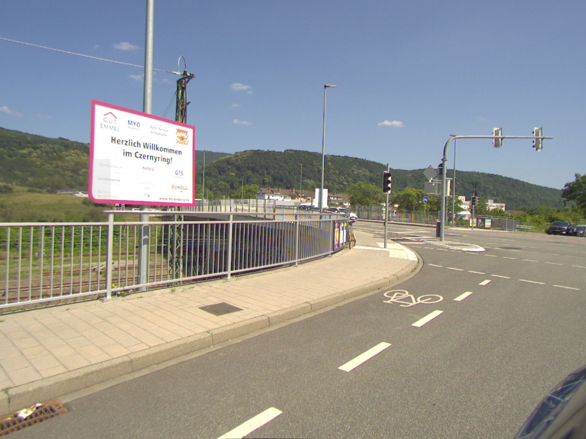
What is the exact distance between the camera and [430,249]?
1546 cm

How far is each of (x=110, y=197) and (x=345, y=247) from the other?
9.69 meters

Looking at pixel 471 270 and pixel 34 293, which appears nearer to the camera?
pixel 471 270

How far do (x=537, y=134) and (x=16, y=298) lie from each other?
41369 millimetres

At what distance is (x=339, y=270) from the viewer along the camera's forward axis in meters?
8.75

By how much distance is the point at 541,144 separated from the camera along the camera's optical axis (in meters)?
21.7

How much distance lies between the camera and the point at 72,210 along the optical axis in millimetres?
4868

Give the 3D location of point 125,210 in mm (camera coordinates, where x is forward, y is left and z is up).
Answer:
(5485, 2614, 128)

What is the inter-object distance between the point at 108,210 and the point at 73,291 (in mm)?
36211

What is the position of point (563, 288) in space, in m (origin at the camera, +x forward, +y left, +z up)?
(7.90, -5.51, -1.36)

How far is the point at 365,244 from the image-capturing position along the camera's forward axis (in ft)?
52.4

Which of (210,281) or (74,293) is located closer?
(74,293)

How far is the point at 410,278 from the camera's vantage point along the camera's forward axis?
874 cm

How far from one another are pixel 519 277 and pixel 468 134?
1225 centimetres

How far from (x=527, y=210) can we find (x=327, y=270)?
4934 cm

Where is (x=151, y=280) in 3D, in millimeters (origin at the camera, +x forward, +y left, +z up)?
(42953, 17164, -7057)

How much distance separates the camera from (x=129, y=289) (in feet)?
124

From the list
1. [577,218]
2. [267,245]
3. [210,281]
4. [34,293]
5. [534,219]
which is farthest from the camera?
[577,218]

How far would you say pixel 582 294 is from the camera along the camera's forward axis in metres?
7.29

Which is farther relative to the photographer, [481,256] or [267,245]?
[481,256]

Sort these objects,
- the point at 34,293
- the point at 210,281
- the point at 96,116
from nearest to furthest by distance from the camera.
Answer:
1. the point at 96,116
2. the point at 34,293
3. the point at 210,281

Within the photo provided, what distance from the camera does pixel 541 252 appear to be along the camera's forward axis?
15.1 metres

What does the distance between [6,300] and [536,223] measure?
5859 centimetres
